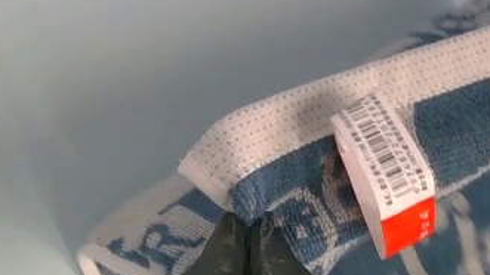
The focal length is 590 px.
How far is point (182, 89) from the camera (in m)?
0.249
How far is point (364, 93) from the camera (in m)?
0.161
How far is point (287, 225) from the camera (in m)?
0.149
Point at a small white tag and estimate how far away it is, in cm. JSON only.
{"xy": [384, 172], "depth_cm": 13.8}
